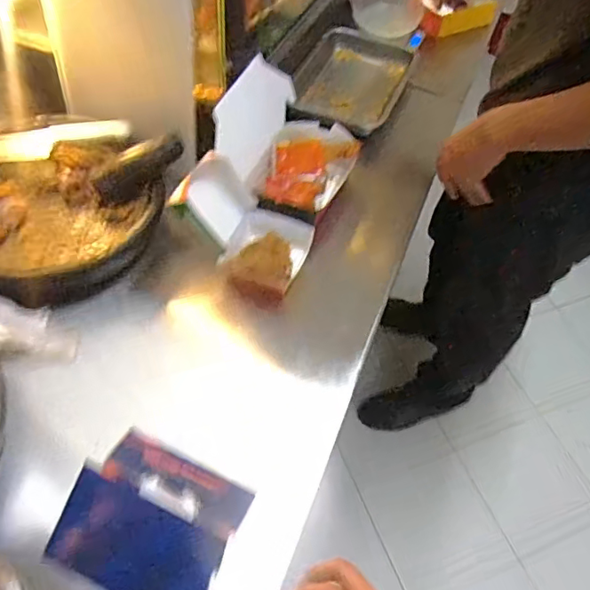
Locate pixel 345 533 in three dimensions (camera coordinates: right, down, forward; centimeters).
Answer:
(13.1, 62.2, 142.5)

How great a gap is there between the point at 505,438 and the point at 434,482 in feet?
0.760

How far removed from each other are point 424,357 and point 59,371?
3.556 ft

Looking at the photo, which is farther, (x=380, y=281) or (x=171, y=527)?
(x=380, y=281)

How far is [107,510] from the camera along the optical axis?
0.586 meters

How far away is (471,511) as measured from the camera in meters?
1.465

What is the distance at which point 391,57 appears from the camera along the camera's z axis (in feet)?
3.870

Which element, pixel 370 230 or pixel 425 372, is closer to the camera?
pixel 370 230

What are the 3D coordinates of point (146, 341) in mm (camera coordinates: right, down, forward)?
(-233, 73, 854)

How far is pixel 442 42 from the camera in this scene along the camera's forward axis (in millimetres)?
1347

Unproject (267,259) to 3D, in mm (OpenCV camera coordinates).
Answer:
(-40, -53, 805)

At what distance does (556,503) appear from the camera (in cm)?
143.5

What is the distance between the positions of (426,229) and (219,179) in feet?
2.838

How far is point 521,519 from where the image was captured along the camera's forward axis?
1415mm

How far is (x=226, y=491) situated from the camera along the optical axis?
2.029 ft

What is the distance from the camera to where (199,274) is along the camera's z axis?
34.28 inches

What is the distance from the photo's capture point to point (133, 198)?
82.8 centimetres

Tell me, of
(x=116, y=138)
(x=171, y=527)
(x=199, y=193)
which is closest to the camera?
(x=171, y=527)

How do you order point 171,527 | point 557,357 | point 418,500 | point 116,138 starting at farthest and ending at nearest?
point 557,357, point 418,500, point 116,138, point 171,527

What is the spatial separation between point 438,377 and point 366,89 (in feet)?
2.767

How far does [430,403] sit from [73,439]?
1.078 m

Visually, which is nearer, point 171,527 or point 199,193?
point 171,527

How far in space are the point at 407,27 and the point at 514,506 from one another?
1230 millimetres
